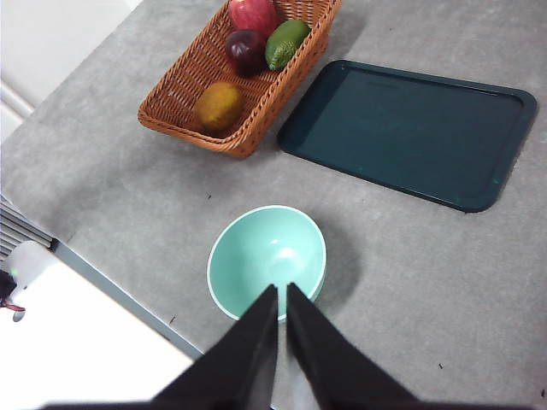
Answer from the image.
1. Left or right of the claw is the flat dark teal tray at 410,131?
right
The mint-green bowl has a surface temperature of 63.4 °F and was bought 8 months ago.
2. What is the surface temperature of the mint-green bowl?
63.4 °F
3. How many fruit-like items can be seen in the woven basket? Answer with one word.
Four
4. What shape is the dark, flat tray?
Rectangular with rounded corners
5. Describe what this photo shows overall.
A gray surface is seen from above, with an empty mint-green bowl near the middle and an empty dark tray to the upper right. A brown woven basket holding fruit-like items sits near the top. Blurry dark gripper fingers reach in from the bottom edge.
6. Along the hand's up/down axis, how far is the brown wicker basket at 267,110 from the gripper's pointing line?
Around 0.8 cm up, I think.
